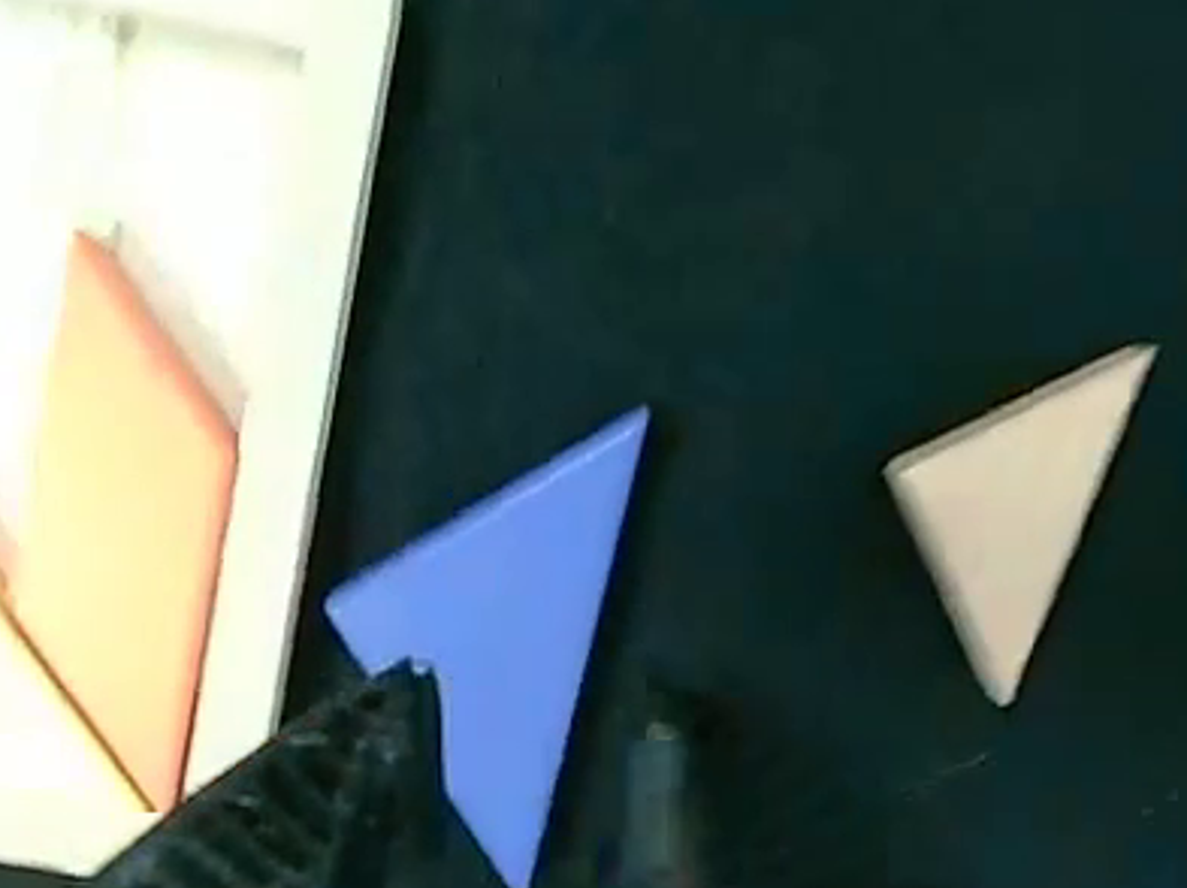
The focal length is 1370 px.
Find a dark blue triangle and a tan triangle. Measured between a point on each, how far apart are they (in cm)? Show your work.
Dark blue triangle: at (505, 623), depth ≈ 17.6 cm
Tan triangle: at (1019, 514), depth ≈ 17.4 cm
Difference in the image plane ≈ 6.7 cm
Depth difference = 17.6 - 17.4 = 0.2 cm
Straight-line distance = √(difference in the image plane² + depth difference²) = √(6.7² + 0.2²) = 6.7 cm
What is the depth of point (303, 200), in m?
0.169
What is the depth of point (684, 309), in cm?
17.9
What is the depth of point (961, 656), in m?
0.186
